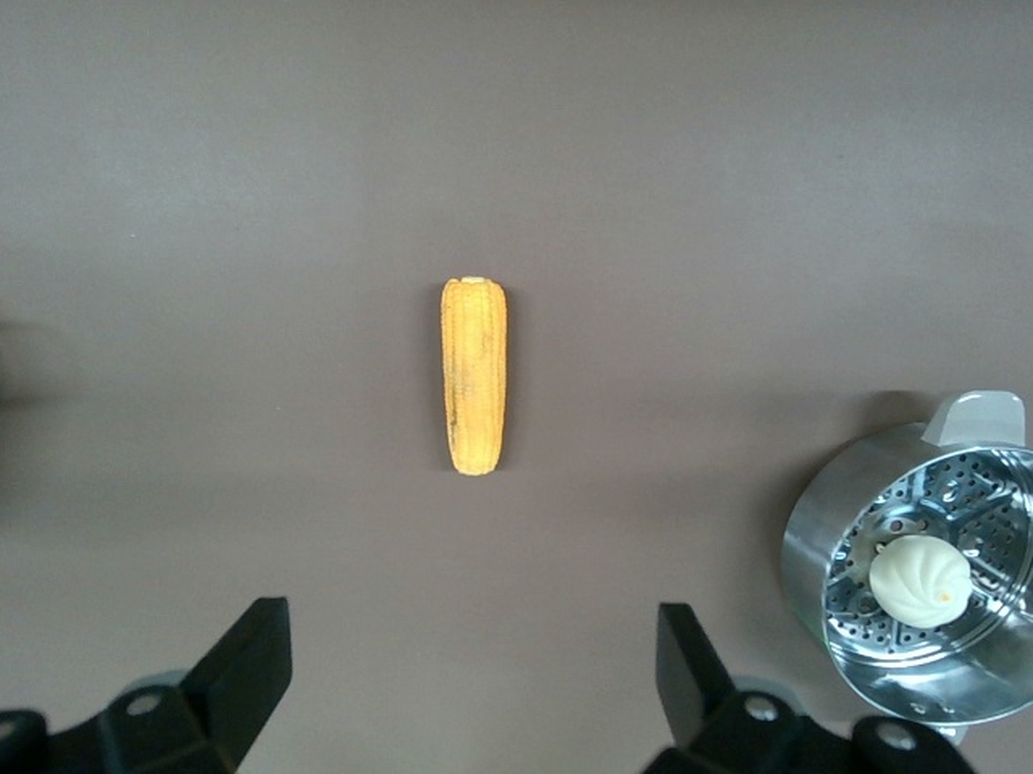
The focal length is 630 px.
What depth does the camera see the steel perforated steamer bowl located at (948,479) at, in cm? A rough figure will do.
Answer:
About 53 centimetres.
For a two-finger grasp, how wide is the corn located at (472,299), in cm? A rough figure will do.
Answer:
About 5 centimetres.
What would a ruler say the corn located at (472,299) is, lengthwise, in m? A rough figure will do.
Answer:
About 0.15 metres.
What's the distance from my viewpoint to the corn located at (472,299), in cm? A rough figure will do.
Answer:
About 46 centimetres.
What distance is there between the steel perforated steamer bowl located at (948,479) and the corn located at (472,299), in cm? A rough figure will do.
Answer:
About 44 centimetres.
